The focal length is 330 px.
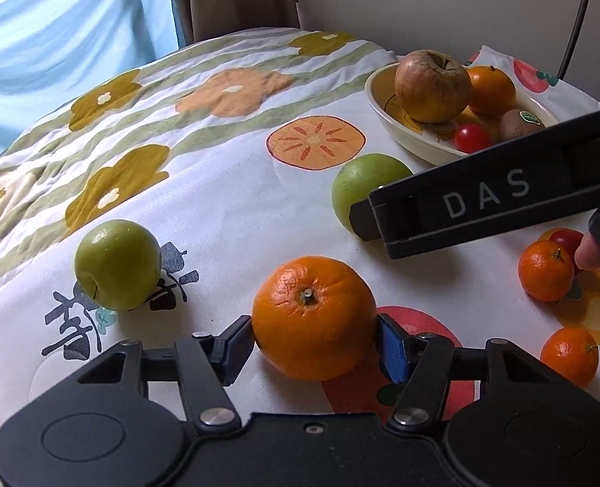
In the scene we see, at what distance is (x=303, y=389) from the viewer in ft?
0.498

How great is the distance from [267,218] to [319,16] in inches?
52.58

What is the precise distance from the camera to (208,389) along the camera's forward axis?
7.3 cm

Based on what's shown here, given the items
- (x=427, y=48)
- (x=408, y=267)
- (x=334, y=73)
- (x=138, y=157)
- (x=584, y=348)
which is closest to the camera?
(x=584, y=348)

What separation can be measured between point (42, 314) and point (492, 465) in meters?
0.270

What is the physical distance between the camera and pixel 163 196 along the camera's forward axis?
25.1 centimetres

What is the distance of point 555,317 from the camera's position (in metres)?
0.156

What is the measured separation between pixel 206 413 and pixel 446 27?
1109mm

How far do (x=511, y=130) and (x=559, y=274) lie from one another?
137 millimetres

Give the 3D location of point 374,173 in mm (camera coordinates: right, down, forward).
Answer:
(41, -39, 177)

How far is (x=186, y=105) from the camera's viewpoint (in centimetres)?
72.2

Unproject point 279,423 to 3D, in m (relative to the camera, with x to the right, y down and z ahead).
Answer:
(-0.005, 0.037, 0.061)

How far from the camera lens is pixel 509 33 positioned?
62.8cm

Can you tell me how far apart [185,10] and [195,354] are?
1.484 meters

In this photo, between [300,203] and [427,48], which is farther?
[427,48]

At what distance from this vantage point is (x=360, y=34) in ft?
3.510

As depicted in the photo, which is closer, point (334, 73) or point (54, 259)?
point (54, 259)

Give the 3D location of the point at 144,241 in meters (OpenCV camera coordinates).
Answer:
(-0.092, -0.001, 0.179)

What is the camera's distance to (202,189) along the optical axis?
25.1 centimetres

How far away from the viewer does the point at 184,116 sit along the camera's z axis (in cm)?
68.5

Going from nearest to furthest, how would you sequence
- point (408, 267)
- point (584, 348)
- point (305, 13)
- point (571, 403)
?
1. point (571, 403)
2. point (584, 348)
3. point (408, 267)
4. point (305, 13)

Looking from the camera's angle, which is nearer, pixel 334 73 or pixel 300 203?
pixel 300 203

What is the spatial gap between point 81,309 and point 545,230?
0.341 metres
